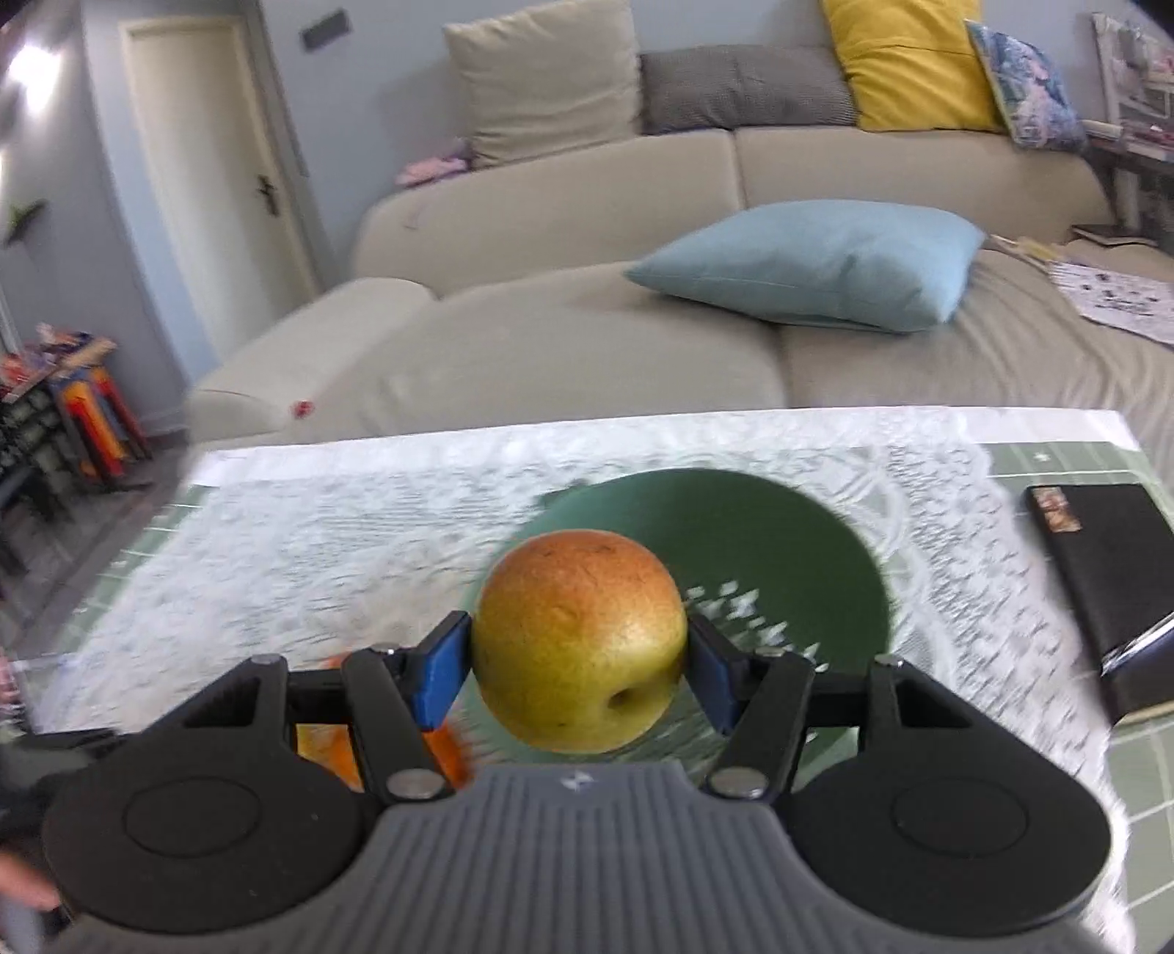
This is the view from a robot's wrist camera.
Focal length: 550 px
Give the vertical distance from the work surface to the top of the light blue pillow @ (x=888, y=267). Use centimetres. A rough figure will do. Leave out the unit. 14
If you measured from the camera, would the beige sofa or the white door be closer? beige sofa
